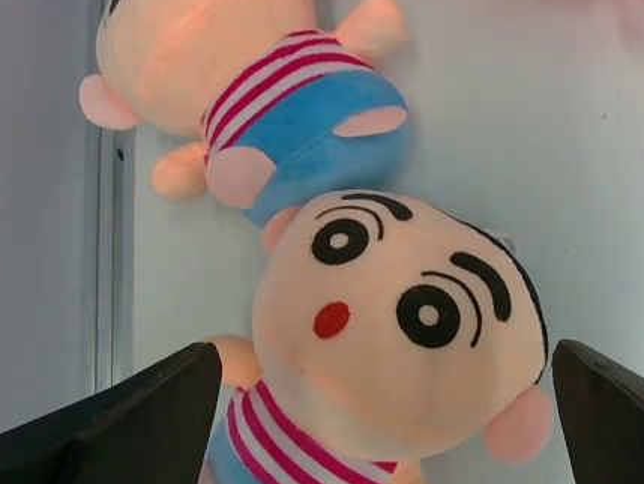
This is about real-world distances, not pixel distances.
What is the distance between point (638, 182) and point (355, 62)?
14.0 centimetres

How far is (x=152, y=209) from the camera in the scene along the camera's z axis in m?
0.36

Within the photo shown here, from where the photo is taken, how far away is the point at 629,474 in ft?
0.31

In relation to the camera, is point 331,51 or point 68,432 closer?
point 68,432

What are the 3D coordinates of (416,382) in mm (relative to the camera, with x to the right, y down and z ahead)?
(31, 46, 189)

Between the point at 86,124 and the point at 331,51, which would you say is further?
the point at 86,124

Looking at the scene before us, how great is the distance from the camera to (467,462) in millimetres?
264

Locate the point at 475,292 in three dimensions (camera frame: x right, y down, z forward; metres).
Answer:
(0.052, 0.017, 0.196)

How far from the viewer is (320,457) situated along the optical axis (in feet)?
0.71

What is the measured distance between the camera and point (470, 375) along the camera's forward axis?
18.8 centimetres

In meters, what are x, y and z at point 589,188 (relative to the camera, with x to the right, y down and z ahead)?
(0.125, -0.025, 0.266)

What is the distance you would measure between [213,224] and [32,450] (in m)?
0.26

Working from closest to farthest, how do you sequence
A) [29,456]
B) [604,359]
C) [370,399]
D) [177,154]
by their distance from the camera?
[29,456] → [604,359] → [370,399] → [177,154]

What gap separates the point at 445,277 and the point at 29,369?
0.28 m

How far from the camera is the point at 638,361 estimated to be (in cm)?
24.4

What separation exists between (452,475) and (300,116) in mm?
177

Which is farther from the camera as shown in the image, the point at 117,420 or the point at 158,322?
the point at 158,322

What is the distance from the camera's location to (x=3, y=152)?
379mm

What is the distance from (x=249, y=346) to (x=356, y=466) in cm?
7.5

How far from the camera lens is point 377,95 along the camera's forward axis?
0.820 ft

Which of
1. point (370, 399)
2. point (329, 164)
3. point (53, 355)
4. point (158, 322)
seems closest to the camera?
point (370, 399)

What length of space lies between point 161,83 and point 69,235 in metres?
0.18

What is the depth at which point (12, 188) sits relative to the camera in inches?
14.96
